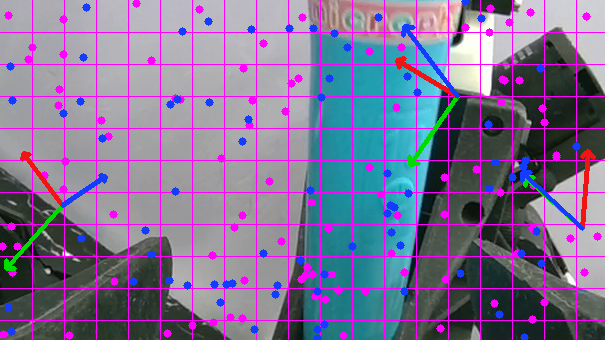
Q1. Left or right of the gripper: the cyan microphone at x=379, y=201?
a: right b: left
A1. a

